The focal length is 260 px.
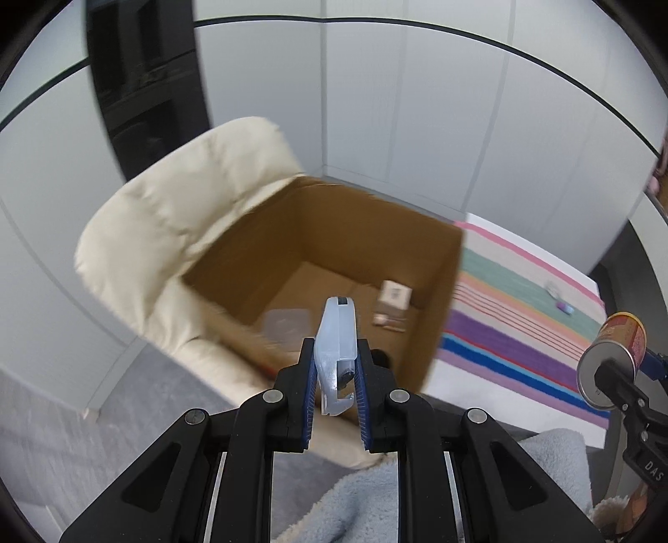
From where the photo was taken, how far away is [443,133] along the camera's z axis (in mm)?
1004

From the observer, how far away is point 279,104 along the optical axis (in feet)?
3.12

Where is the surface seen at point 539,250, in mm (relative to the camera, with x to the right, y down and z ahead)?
(617, -96, 578)

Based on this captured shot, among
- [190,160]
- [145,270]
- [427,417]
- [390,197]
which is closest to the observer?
[427,417]

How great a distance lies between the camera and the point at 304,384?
0.09 meters

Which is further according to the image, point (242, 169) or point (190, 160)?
point (242, 169)

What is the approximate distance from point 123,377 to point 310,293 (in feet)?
3.09

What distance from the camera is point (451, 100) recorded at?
0.86 meters

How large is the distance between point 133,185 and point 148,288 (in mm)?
176

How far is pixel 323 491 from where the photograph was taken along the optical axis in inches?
23.12

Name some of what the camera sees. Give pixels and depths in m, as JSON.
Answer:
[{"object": "small white carton", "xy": [395, 294], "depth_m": 0.470}, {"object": "pale blue plastic clip", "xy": [337, 334], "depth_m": 0.104}, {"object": "cream padded chair", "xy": [166, 200], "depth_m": 0.359}]

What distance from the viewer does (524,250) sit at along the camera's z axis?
571 millimetres

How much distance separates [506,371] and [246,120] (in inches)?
28.94

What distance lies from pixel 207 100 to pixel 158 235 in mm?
653

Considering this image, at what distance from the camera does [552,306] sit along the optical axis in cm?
46.0

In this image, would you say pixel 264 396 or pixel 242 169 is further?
pixel 242 169

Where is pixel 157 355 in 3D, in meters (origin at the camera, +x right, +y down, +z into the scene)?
(-0.713, 0.295, 0.836)

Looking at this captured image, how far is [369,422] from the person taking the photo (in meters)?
0.07
